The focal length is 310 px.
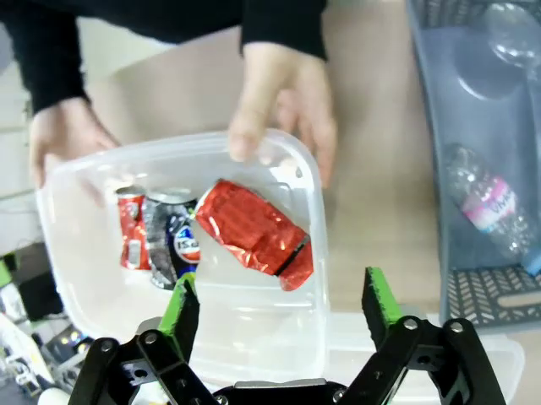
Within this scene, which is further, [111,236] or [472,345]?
[111,236]

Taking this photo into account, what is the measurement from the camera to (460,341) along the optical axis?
0.088m

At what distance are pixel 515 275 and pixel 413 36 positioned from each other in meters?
0.294

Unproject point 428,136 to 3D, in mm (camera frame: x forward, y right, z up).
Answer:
(304, 174, 80)

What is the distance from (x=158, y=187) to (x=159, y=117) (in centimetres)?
18.1

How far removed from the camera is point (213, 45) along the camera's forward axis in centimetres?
37.4

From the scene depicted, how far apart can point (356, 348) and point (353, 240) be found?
0.164 metres

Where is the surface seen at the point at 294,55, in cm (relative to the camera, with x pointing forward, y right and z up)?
(21.5, 1.8, 11.7)

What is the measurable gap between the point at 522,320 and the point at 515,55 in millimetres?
283

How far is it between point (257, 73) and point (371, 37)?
0.186 m

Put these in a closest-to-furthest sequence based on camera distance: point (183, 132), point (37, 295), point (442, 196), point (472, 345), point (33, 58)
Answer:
point (472, 345)
point (442, 196)
point (33, 58)
point (183, 132)
point (37, 295)

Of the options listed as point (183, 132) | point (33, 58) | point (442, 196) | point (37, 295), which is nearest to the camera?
point (442, 196)

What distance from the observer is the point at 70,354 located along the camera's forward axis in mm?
1770

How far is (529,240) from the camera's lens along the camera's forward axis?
0.823 feet

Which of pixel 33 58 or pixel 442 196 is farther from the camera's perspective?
pixel 33 58

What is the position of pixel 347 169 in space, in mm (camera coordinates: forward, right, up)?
(348, 88, 45)

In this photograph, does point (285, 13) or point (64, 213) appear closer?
point (285, 13)

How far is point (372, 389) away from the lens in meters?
0.073

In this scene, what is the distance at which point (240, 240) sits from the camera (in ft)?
0.914

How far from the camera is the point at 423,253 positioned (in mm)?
333

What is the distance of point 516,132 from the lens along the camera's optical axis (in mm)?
260

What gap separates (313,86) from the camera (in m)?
0.231

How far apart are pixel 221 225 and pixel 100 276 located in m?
0.211
